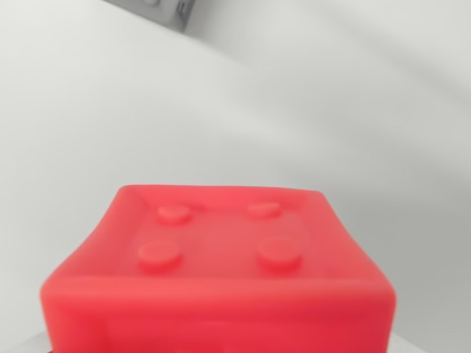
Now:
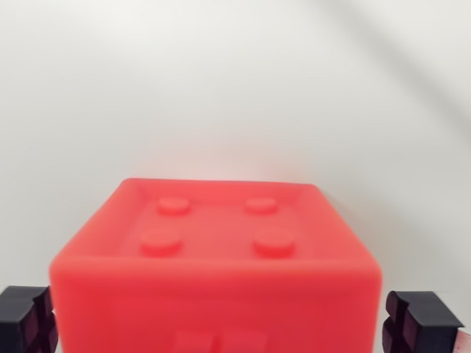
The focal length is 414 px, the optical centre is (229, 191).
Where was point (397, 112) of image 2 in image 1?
[312, 177]
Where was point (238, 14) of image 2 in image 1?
[237, 151]
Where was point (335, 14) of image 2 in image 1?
[277, 144]
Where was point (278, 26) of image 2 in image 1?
[254, 152]
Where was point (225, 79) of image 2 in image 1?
[236, 176]
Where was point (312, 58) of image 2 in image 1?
[271, 162]
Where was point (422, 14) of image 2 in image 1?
[313, 137]
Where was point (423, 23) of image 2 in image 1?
[314, 140]
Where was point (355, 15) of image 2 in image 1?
[285, 143]
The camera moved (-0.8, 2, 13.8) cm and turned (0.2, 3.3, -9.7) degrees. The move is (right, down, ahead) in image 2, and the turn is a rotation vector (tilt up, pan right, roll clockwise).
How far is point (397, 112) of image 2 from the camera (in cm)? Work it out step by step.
Match in image 1: (312, 177)
Lens distortion: small
Without the rotation = (312, 177) rotated by (-0.2, -3.3, 9.7) degrees = (289, 191)
Disparity in x = 289 - 397 = -108 px
Pixels from centre = 289 - 229 = 60 px
Depth = (focal length * move right - pixels from centre * move ahead) / disparity = (414 * (-0.8) - 60 * 13.8) / (-108) = (-331.2 - 828) / (-108) = -1159.2 / (-108) = 10.7 cm
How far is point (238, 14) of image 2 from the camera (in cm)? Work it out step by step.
Match in image 1: (237, 151)
Lens distortion: small
Without the rotation = (237, 151) rotated by (-0.2, -3.3, 9.7) degrees = (220, 152)
Disparity in y = 152 - 14 = 138 px
Pixels from centre = 152 - 191 = -39 px
Depth = (focal length * move down - pixels from centre * move ahead) / disparity = (414 * 2 - (-39) * 13.8) / 138 = (828 - (-538.2)) / 138 = 1366.2 / 138 = 9.9 cm
